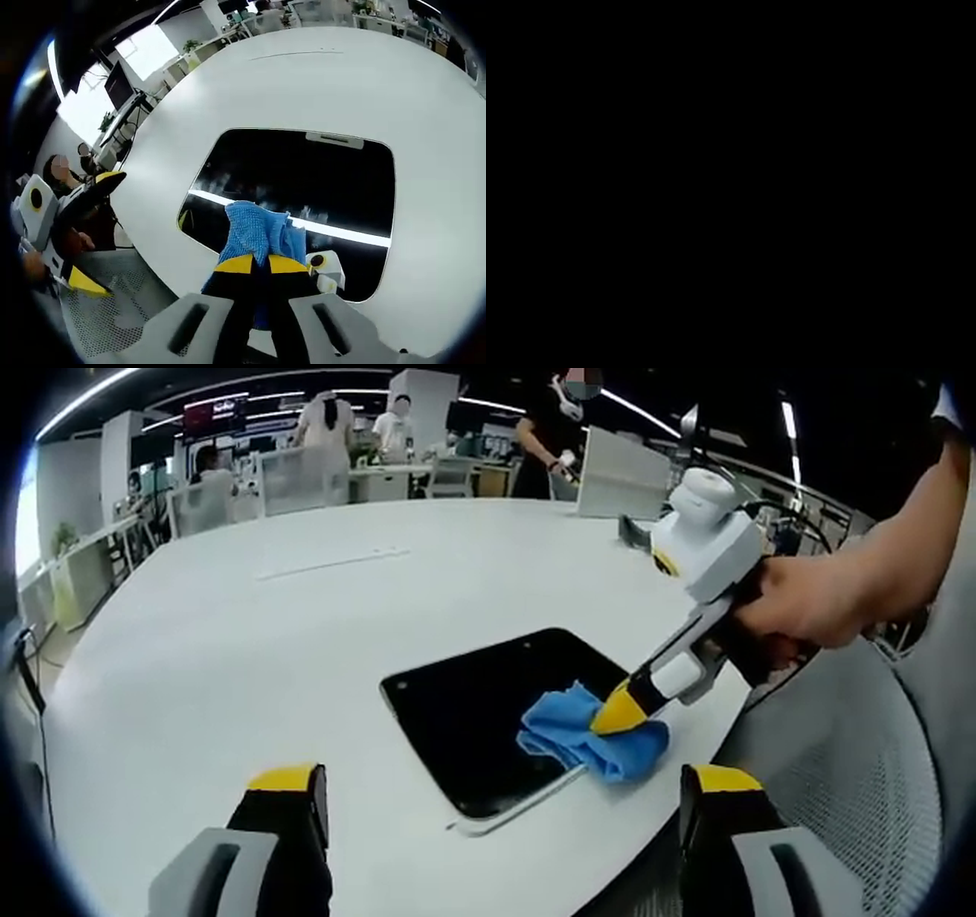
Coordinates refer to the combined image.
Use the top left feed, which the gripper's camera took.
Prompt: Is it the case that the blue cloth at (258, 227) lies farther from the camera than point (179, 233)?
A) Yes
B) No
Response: B

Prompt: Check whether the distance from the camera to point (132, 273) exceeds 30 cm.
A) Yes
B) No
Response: B

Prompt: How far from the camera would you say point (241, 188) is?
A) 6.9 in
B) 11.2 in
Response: A

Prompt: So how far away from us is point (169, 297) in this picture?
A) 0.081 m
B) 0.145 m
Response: B

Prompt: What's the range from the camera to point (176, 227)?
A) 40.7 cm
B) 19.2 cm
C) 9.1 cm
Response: B

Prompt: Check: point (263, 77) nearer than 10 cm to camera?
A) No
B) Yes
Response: A

